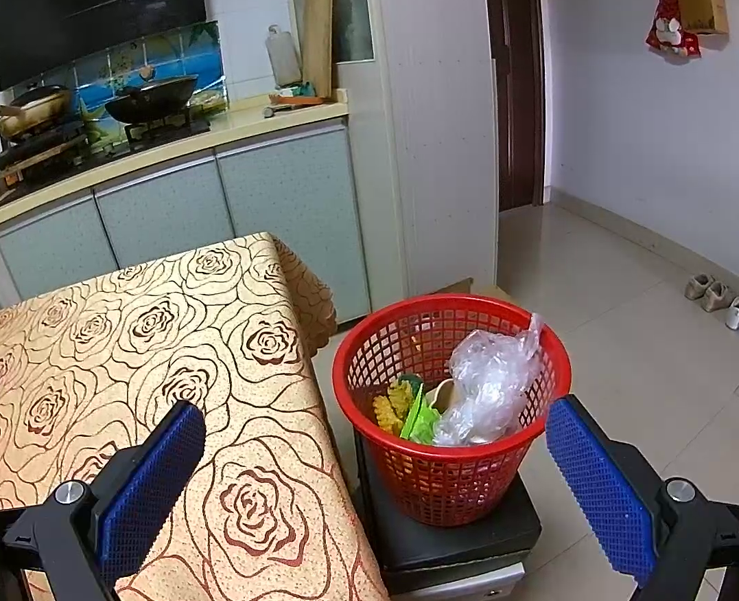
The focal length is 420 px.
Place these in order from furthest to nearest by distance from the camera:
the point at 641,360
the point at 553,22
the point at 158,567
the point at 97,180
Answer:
the point at 553,22, the point at 641,360, the point at 97,180, the point at 158,567

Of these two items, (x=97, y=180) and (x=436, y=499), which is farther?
(x=97, y=180)

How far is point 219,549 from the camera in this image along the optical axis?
220 mm

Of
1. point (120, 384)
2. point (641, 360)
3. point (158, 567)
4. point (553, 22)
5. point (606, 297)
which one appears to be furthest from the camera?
point (553, 22)

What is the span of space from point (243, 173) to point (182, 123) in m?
0.372

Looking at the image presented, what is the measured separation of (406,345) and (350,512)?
0.230m

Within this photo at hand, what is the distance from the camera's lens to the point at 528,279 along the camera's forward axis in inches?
65.53

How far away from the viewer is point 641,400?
3.422 ft

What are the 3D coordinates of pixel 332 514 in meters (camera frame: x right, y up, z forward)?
(-0.023, -0.133, 0.240)

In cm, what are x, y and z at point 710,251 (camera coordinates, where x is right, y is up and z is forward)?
(151.3, 20.5, 141.7)

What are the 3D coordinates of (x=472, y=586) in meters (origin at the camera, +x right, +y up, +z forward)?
(0.123, -0.348, 0.417)

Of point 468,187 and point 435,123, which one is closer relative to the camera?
point 435,123

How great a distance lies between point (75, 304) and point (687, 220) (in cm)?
214.6

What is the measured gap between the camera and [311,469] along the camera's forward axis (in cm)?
27.1

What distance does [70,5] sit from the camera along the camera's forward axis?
91.2 cm

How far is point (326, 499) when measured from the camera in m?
0.250

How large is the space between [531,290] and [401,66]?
3.462 ft

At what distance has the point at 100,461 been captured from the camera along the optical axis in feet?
0.919

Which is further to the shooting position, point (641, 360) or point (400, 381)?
point (641, 360)

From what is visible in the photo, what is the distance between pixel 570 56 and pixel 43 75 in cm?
241.8

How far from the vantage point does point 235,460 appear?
0.281 metres

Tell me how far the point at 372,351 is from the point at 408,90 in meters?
0.709

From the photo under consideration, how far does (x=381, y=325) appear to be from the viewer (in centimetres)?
42.2
